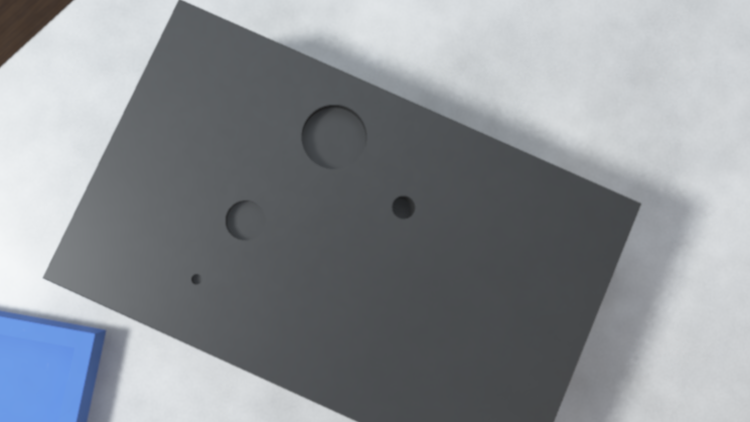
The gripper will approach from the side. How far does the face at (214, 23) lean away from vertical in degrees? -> 90
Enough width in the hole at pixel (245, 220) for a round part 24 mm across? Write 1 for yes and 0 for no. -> 0
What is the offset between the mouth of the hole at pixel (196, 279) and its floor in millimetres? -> 3
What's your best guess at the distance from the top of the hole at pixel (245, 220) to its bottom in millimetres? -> 4
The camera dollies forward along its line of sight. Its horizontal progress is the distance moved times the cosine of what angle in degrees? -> 84
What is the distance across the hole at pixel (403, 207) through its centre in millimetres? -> 9
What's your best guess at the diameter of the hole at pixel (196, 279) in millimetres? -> 4
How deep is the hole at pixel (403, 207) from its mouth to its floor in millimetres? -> 13
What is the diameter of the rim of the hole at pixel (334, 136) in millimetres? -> 27
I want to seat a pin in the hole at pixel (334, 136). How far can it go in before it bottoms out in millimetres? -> 6
